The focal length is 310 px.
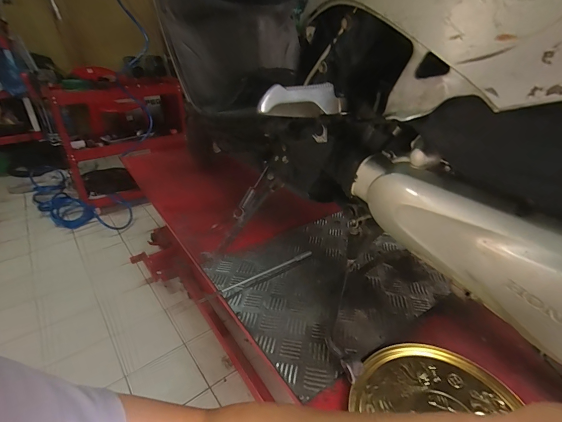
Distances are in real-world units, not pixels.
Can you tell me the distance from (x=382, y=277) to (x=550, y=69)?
55.3cm

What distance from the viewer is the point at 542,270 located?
0.965 ft

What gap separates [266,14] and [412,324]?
82.5 cm

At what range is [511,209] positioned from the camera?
0.324 m

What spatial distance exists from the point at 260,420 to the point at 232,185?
2.743ft

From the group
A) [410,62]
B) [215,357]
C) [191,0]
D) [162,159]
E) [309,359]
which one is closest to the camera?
[410,62]

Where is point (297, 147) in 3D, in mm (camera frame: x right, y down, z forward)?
(27, -105, 511)

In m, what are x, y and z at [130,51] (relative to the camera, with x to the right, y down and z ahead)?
(-0.956, -1.013, 1.967)

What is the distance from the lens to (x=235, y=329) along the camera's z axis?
1081 millimetres

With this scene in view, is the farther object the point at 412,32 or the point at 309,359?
the point at 309,359

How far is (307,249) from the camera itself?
813mm

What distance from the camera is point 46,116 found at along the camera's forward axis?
6.969ft

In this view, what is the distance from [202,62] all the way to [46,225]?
1278 millimetres

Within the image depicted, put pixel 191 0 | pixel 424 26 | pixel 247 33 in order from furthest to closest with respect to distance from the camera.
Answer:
pixel 247 33
pixel 191 0
pixel 424 26

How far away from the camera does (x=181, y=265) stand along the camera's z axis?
52.54 inches

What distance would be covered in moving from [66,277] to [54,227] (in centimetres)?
45.9

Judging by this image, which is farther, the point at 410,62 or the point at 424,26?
the point at 410,62

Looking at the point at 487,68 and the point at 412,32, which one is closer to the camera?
the point at 487,68

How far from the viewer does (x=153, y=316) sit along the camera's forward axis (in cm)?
117.1

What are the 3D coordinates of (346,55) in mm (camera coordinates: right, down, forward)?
(88, -208, 416)

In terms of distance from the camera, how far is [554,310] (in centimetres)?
28.9

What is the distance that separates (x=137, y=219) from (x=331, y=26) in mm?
1552

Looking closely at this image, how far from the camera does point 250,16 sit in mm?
823
